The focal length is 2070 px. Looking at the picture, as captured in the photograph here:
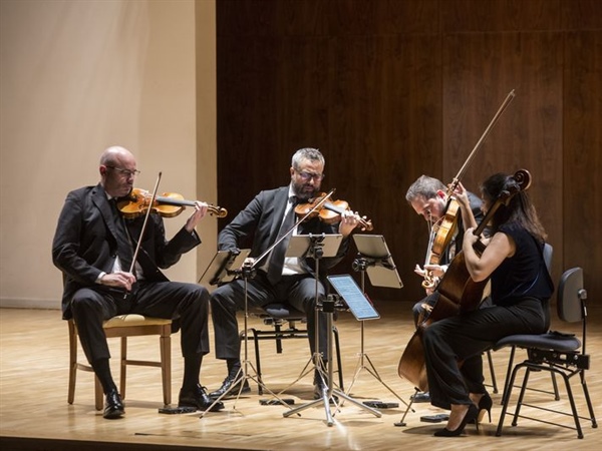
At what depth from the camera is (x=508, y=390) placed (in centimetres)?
822

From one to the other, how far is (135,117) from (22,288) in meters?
1.90

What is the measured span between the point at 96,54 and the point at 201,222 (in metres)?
1.61

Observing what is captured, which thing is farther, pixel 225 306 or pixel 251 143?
pixel 251 143

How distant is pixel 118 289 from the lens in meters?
9.15

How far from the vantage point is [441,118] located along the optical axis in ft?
56.4

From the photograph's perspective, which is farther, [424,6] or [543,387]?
[424,6]

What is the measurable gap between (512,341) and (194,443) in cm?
142

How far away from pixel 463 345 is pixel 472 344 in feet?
0.12

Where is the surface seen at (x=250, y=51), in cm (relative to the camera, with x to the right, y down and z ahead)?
(-44, -150, 1785)

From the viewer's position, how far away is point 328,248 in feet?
29.3

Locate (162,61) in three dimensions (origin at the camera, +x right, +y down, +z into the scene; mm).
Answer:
(-1045, -1234, 15546)

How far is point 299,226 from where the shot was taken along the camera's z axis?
9.98 metres

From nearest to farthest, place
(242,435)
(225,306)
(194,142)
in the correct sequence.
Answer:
(242,435) < (225,306) < (194,142)

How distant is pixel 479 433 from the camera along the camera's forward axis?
8198 mm

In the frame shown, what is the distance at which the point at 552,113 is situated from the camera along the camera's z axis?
658 inches

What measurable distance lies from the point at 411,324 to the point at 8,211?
376 centimetres

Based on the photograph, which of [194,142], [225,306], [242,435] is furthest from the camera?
[194,142]

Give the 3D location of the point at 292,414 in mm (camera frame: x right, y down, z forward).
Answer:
(-37, 811, 8864)

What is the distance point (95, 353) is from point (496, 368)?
3.16 m

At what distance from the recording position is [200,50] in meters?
15.5

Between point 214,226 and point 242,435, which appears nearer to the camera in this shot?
point 242,435

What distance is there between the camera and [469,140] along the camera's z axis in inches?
673
